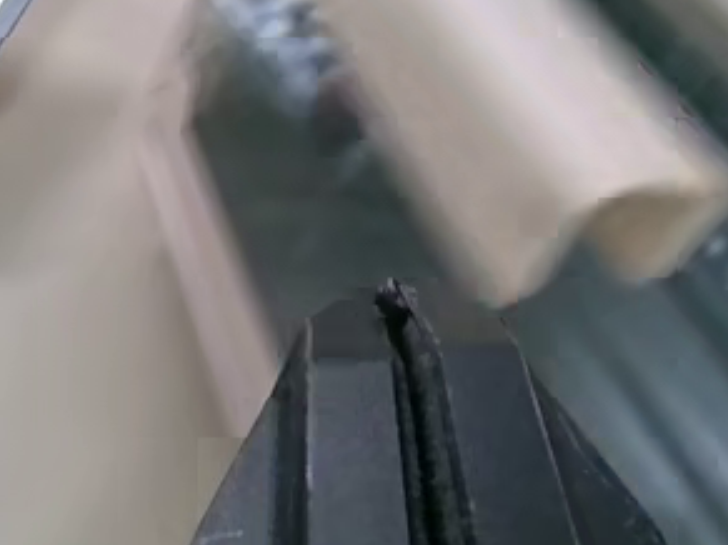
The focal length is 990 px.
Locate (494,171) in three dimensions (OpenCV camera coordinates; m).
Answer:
(0.017, -0.013, 0.129)

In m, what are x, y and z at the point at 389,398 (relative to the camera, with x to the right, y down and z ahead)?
(0.002, 0.009, 0.072)

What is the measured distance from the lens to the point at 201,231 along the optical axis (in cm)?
27.9

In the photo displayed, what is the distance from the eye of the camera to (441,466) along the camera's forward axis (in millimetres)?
68

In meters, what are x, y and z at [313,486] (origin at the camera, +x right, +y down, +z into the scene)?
(-0.003, 0.014, 0.065)

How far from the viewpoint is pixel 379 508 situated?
0.064 metres

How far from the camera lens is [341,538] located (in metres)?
0.062

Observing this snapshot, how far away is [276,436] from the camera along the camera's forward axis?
0.071 m

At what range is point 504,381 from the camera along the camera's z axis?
7.4 centimetres

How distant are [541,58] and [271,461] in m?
0.081

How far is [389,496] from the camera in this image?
0.065m

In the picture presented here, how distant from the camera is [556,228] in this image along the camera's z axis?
12.4cm

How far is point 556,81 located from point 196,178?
174 millimetres

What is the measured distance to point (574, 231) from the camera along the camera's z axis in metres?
0.141
